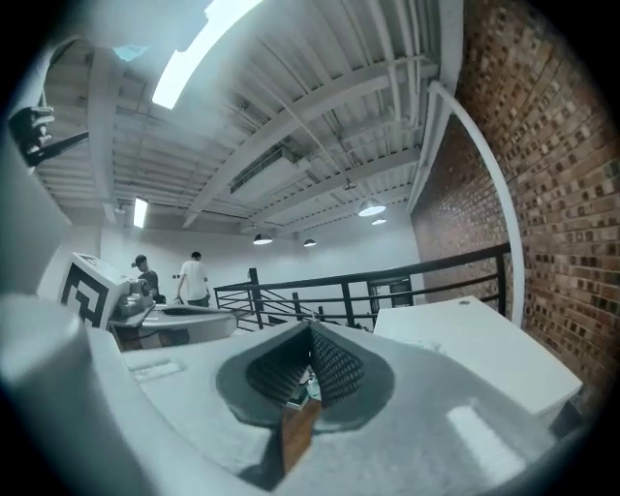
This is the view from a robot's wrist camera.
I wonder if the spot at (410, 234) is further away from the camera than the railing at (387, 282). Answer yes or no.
no
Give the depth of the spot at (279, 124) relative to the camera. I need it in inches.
53.5 in
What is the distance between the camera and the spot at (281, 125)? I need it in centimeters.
134.6 cm
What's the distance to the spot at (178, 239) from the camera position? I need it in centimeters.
316.4 cm
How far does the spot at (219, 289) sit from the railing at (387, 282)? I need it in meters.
6.361 m
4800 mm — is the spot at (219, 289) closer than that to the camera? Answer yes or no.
yes
